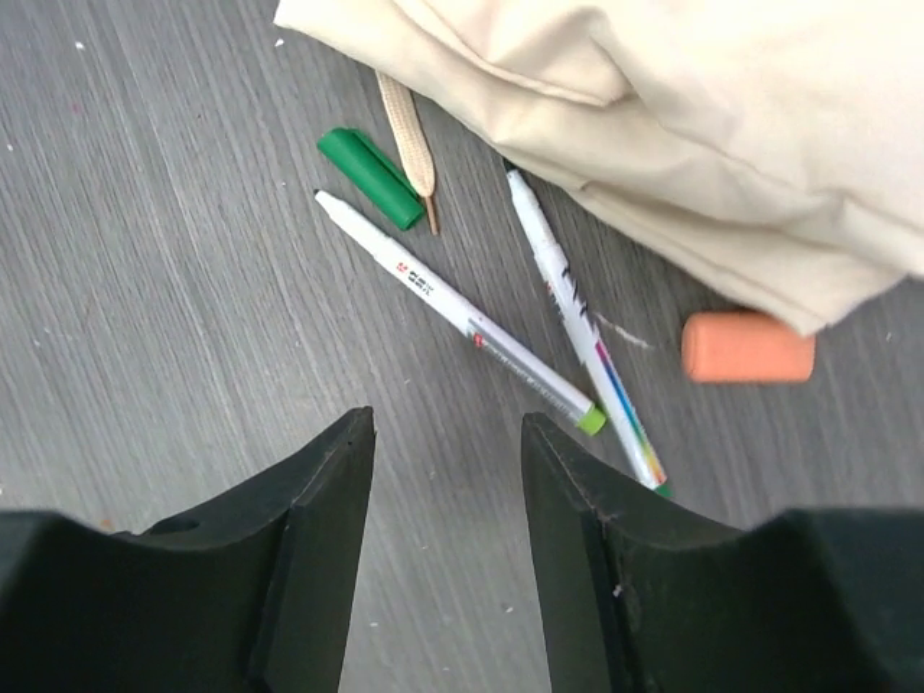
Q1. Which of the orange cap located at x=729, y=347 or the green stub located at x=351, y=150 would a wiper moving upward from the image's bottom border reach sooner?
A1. the orange cap

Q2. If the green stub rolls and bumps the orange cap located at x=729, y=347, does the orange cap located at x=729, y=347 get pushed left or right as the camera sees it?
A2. right

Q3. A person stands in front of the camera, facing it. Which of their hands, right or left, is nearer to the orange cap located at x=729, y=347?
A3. left

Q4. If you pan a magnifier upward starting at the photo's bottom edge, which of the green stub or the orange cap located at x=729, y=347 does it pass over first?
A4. the orange cap

